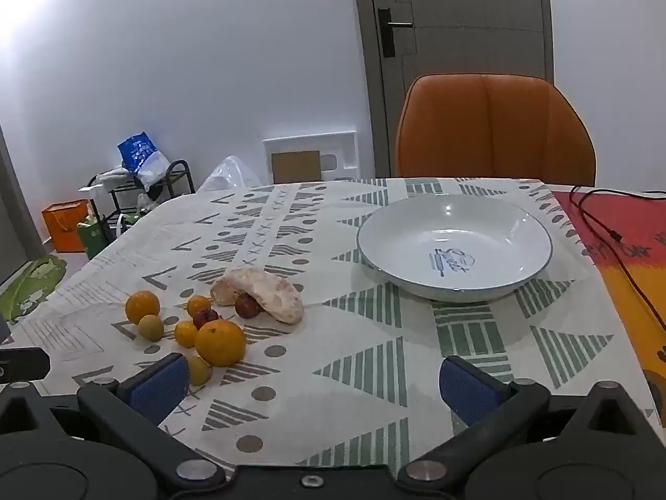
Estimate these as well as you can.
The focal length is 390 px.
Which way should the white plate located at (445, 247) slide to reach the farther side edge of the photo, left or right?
left
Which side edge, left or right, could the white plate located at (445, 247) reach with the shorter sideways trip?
right
